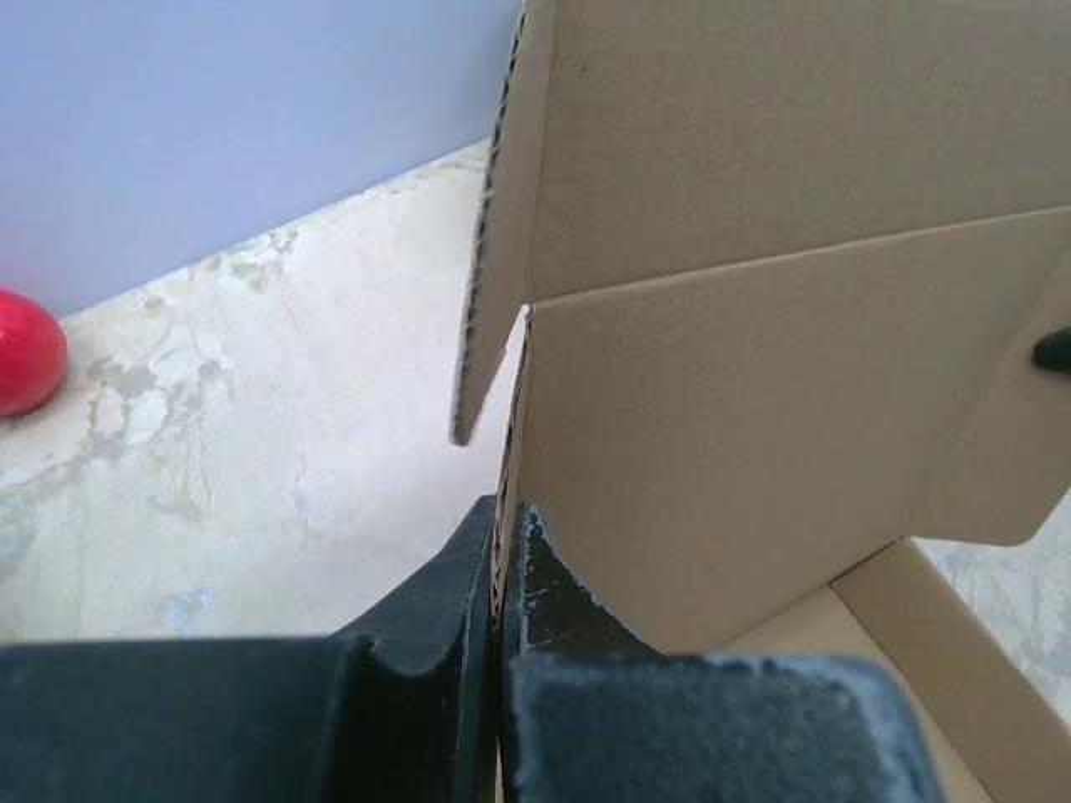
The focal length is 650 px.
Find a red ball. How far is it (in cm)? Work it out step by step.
Location: (30, 335)
Opposite edges: (33, 301), (33, 409)
Span in pixels = 409 - 301 = 108 px
Real span ≈ 6.6 cm
Distance from the camera = focal length * real span / span in pixels = 650 * 6.6 / 108 = 39.7 cm
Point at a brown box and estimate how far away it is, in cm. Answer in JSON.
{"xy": [775, 221], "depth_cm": 14.6}
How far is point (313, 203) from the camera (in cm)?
55.3
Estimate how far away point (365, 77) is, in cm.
51.4
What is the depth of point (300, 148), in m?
0.512
